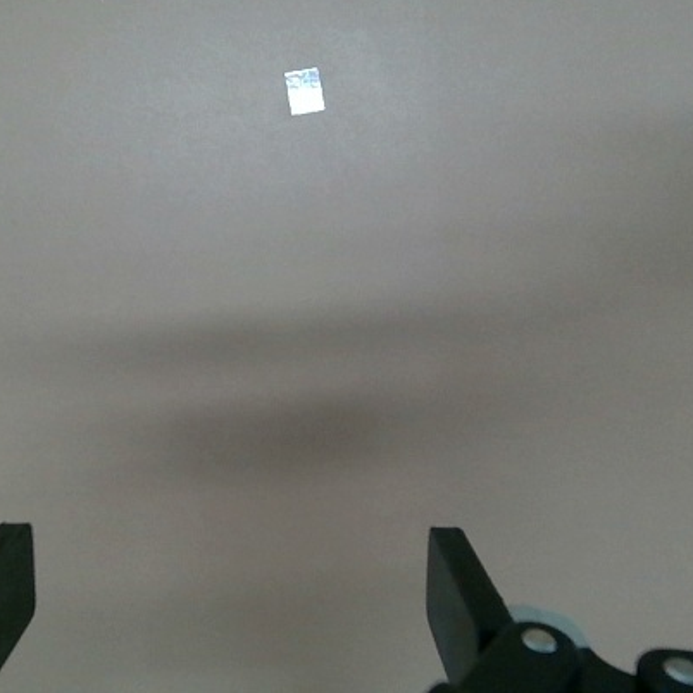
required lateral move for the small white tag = right
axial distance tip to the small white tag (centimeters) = 33.4
